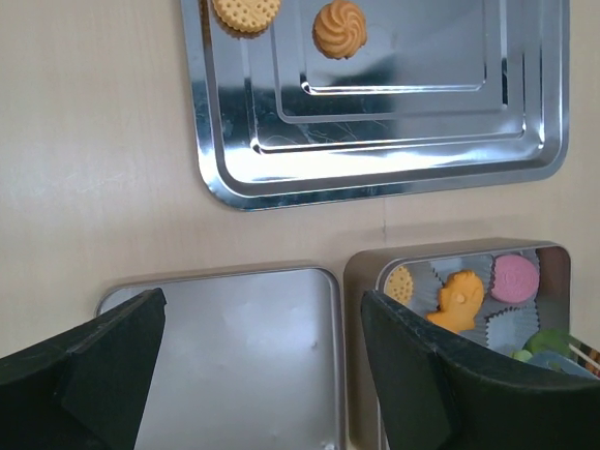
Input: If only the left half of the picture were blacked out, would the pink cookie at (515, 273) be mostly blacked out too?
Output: no
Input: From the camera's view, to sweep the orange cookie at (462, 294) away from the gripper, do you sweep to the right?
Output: yes
